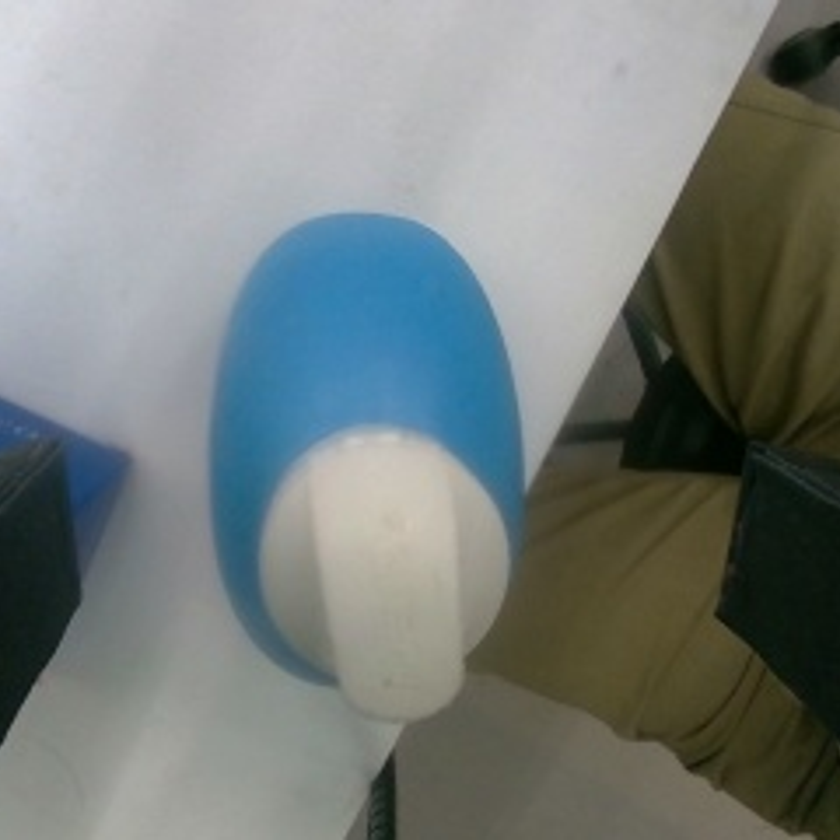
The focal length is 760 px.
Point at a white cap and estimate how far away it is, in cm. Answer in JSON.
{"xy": [386, 554], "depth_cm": 9.0}
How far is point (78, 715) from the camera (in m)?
0.305
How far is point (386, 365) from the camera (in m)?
0.108
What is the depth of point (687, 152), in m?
0.274
